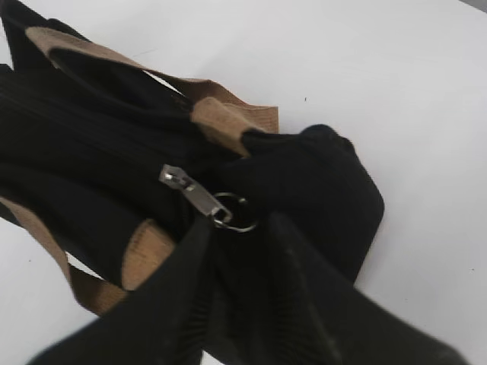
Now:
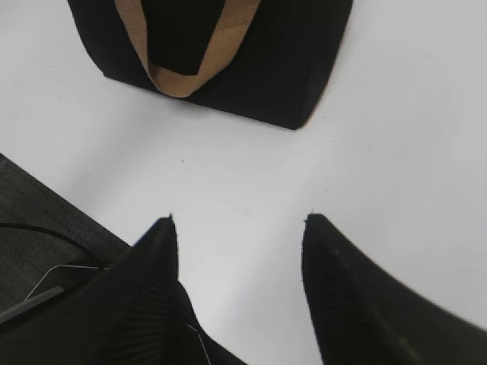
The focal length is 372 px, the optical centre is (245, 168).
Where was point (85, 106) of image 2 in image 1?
[47, 283]
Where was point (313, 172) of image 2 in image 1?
out of view
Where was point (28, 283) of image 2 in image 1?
hidden
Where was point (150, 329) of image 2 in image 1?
on the gripper
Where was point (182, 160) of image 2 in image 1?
out of view
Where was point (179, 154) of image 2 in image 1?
out of view
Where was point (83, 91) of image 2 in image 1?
[49, 262]
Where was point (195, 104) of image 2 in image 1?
hidden
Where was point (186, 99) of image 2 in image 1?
hidden
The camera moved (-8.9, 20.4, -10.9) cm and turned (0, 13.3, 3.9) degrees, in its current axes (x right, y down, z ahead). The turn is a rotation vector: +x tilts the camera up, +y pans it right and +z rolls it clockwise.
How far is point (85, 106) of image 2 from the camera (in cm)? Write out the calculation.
Same point in image 1: (47, 283)
Lens distortion: small
Without the rotation = (47, 283) rotated by (0, -13.3, -3.9) degrees = (-71, 322)
Shift in y = 322 - 106 = 216 px
Pixels from centre = 322 - 168 = 154 px
Depth = (focal length · move down - pixels from centre · move ahead) / shift = (372 · 20.4 - 154 · (-10.9)) / 216 = (7588.8 - (-1678.6)) / 216 = 9267.4 / 216 = 42.9 cm
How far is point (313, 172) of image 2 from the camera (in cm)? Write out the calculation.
Same point in image 1: out of view, so can't triangulate
Depth by eye ≈ 38.5 cm
